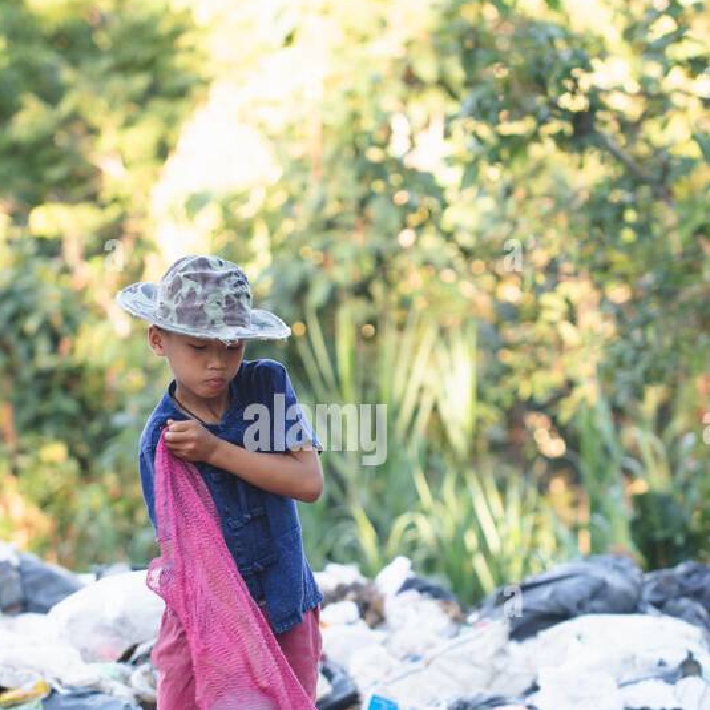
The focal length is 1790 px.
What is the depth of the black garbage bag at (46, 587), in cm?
686.7
